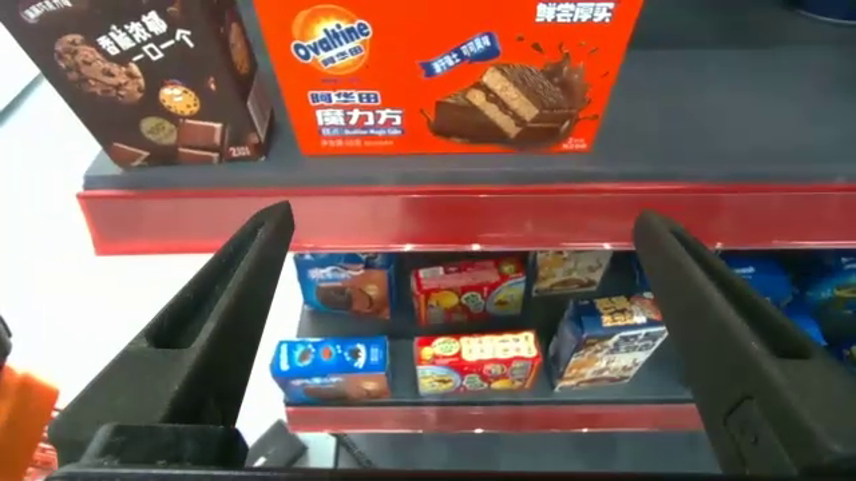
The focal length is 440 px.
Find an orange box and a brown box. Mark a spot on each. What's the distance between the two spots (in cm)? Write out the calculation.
Orange box: at (420, 75), depth ≈ 21.9 cm
Brown box: at (147, 60), depth ≈ 20.8 cm
Difference across the image ≈ 13.1 cm
Depth difference = 21.9 - 20.8 = 1.1 cm
Distance = √(difference across the image² + depth difference²) = √(13.1² + 1.1²) = 13.1 cm
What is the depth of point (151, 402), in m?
0.068
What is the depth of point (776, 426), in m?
0.073
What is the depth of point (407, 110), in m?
0.233
